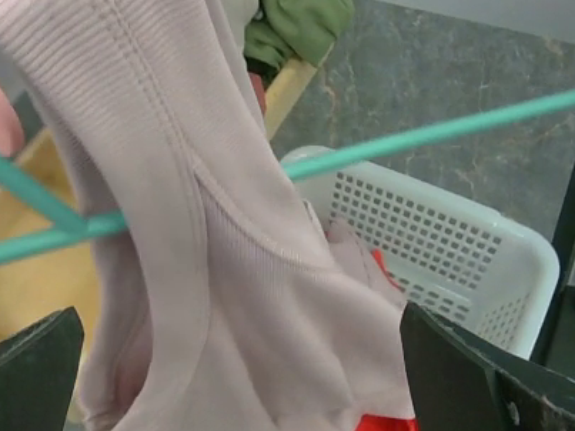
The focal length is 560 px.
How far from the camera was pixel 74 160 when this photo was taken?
153 mm

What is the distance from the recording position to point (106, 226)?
16.9 centimetres

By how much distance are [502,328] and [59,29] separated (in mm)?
460

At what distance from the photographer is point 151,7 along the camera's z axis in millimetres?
131

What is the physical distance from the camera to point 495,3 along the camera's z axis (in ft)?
2.510

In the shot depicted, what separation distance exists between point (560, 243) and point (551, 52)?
0.276 meters

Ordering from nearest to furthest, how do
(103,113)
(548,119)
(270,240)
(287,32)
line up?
(103,113), (270,240), (287,32), (548,119)

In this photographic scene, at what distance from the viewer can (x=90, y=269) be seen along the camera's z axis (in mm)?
618

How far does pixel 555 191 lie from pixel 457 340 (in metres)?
0.585

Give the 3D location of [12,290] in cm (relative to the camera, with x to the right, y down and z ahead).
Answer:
(-31.3, 8.4, 60.7)

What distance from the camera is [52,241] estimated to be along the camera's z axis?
0.535 feet

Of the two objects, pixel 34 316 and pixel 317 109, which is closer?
pixel 34 316

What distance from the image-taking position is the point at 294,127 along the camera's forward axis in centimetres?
70.6

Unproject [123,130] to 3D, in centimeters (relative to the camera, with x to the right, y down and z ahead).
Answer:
(-4.3, -2.2, 14.4)

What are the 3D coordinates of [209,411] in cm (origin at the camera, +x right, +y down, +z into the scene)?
(-4.4, 11.0, 30.4)

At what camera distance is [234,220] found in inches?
7.50

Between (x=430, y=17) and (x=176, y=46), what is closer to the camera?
(x=176, y=46)

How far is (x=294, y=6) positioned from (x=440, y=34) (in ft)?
0.804

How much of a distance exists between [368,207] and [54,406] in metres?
0.461

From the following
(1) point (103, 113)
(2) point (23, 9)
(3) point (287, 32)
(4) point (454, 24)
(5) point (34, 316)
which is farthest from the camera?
(4) point (454, 24)

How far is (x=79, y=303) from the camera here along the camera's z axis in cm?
59.7

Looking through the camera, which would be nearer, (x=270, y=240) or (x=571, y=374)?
(x=270, y=240)

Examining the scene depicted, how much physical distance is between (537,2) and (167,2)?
73.8 centimetres
